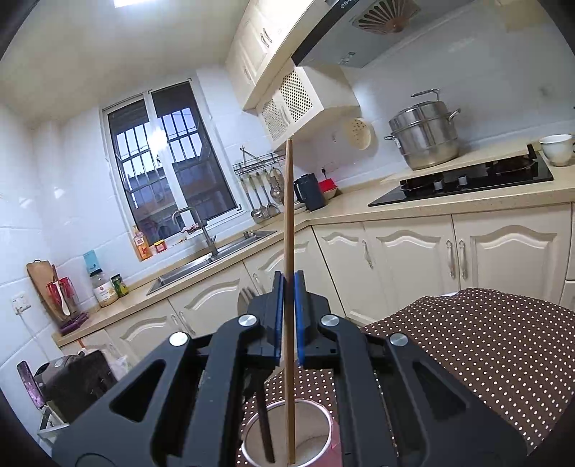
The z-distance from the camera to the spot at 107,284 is 104.9cm.
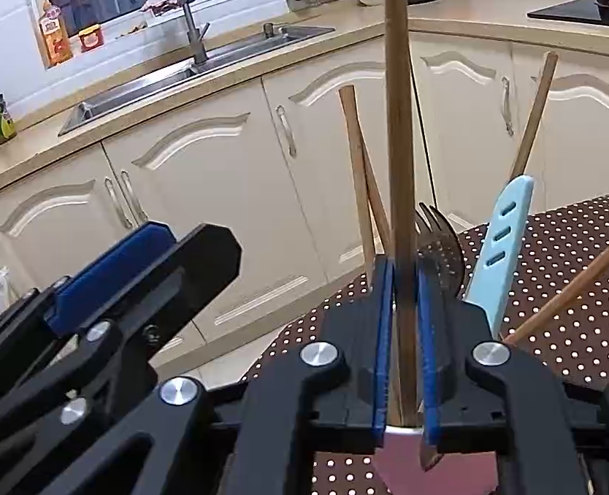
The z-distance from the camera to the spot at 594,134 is 69.8cm.
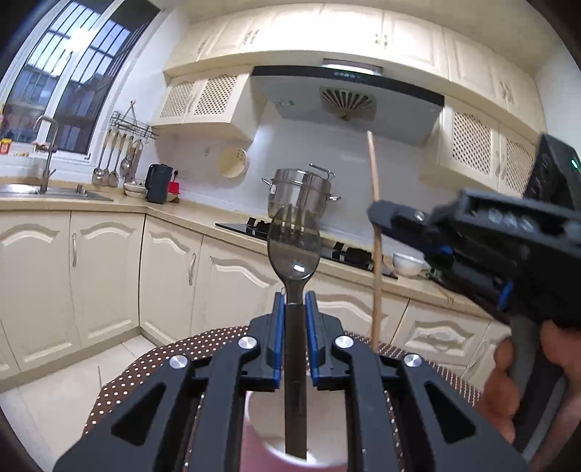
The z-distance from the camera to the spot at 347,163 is 122.0cm.
